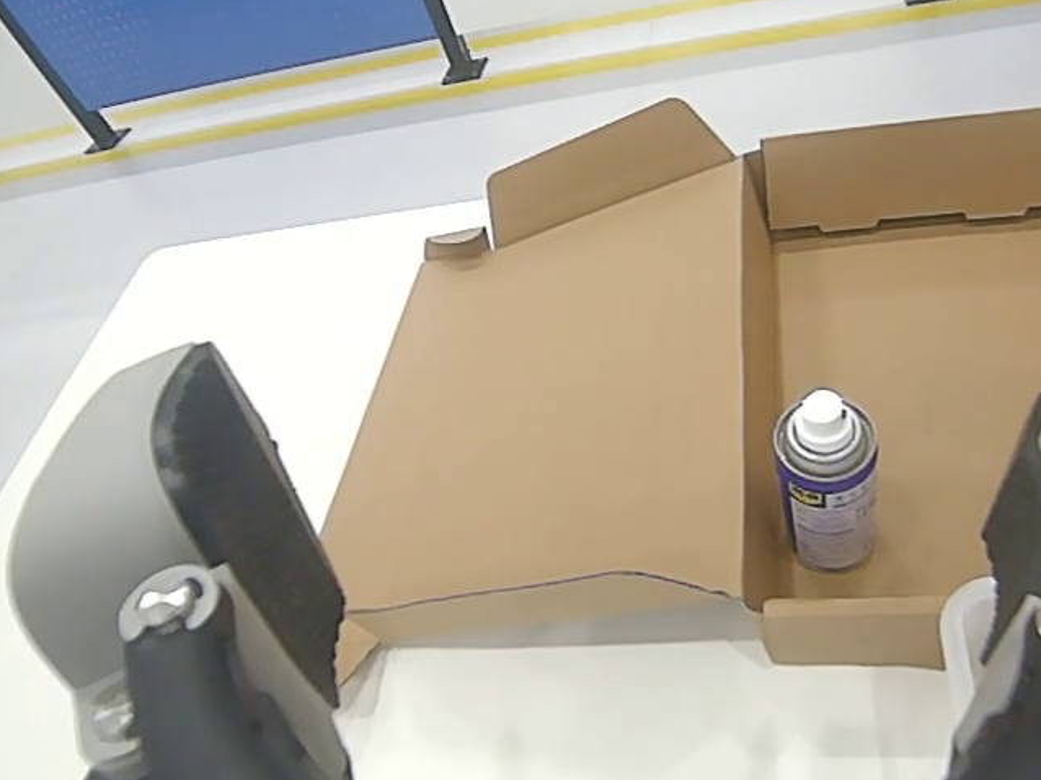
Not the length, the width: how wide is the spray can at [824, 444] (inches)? 1.6
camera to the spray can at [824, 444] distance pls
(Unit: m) 0.321
